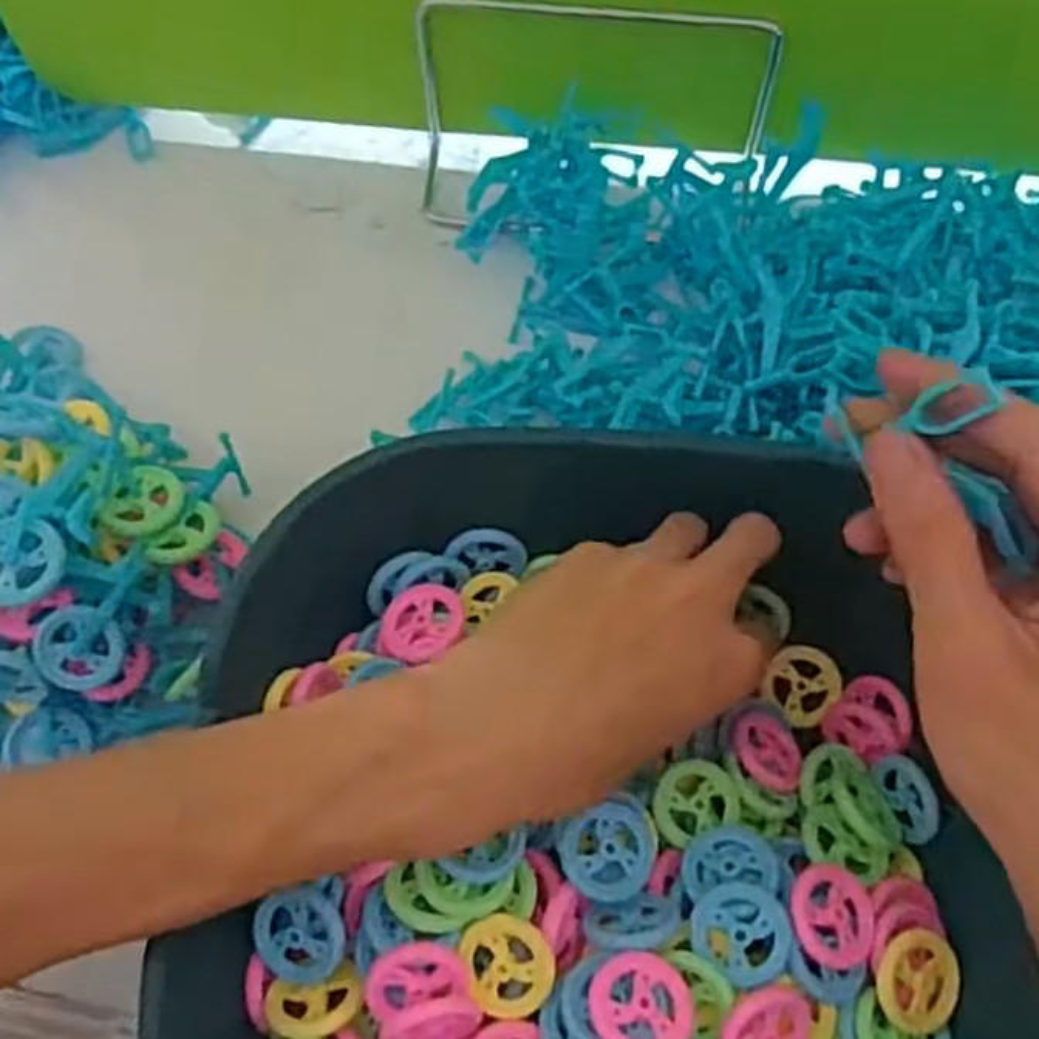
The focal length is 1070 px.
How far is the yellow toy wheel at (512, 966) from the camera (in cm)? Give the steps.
Edges: (506, 913), (506, 1020)
Actual size ≈ 3.2 cm
Size in pixels = 1020 - 913 = 107 px
Depth = focal length × actual size / size in pixels = 1070 × 3.2 / 107 = 32.0 cm
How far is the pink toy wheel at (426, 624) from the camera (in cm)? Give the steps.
Edges: (379, 624), (465, 624)
Actual size ≈ 3.0 cm
Size in pixels = 465 - 379 = 86 px
Depth = focal length × actual size / size in pixels = 1070 × 3.0 / 86 = 37.3 cm
